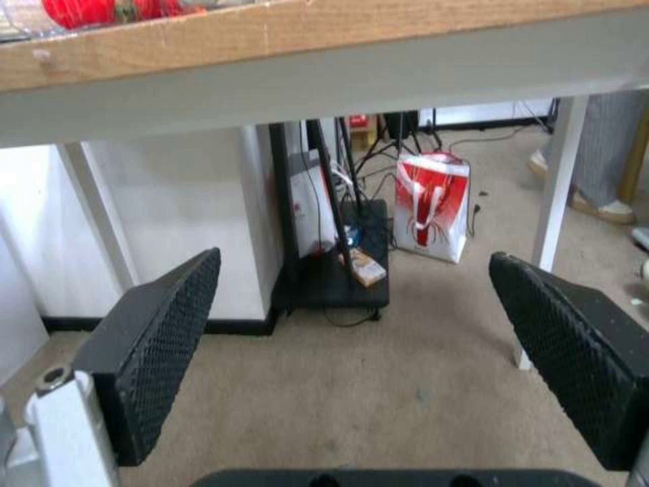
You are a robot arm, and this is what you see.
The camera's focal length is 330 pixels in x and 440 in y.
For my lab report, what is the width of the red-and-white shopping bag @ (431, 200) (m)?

0.28

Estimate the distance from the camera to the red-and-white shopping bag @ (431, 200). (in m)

1.27

